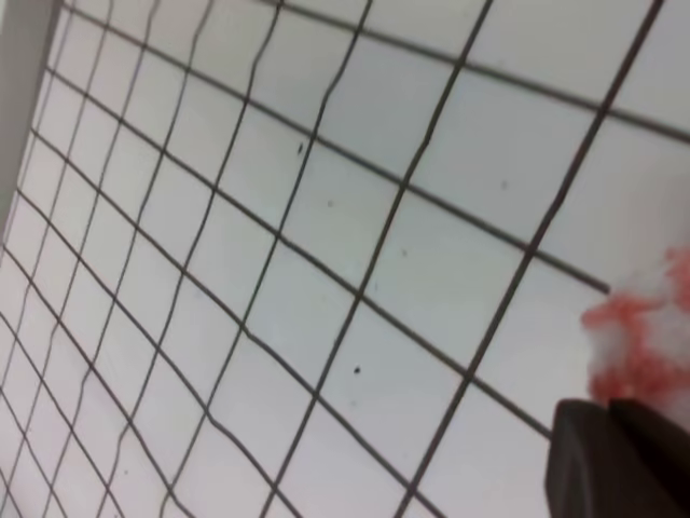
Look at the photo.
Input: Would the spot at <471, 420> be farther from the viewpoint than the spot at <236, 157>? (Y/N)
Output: N.
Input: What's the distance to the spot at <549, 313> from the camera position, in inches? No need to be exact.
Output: 7
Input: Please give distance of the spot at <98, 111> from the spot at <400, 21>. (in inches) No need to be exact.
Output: 8
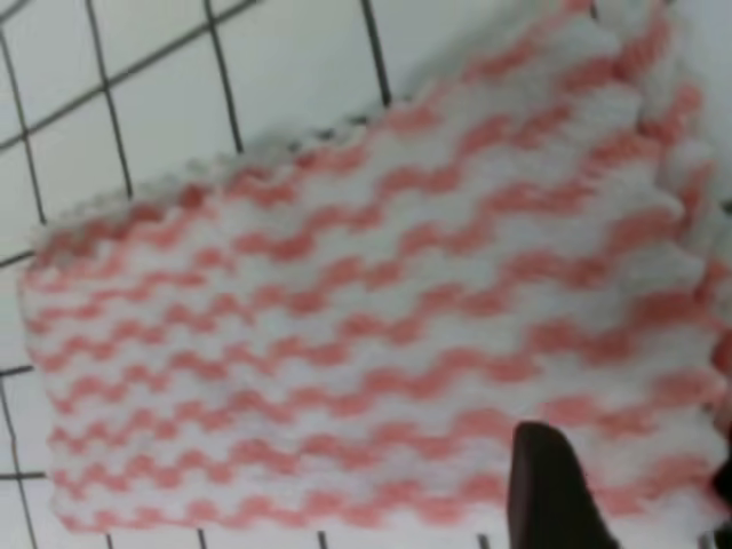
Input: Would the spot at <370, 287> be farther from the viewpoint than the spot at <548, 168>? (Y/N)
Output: Y.
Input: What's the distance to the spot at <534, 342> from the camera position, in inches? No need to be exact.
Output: 6
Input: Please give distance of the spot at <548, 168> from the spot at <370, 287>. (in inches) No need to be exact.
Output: 2
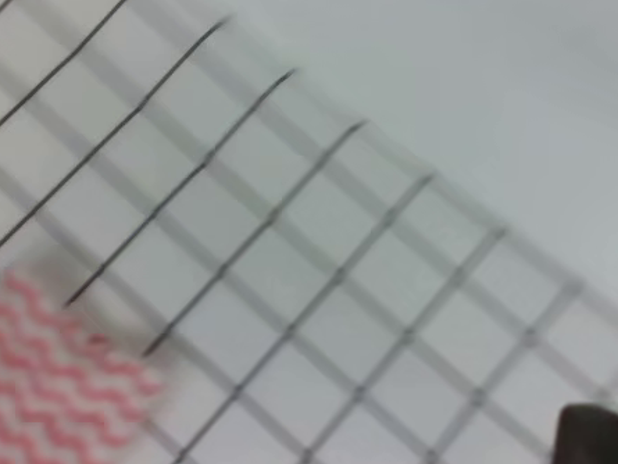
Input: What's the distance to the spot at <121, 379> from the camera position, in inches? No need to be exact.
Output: 17
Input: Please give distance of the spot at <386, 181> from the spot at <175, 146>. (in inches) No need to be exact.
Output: 5
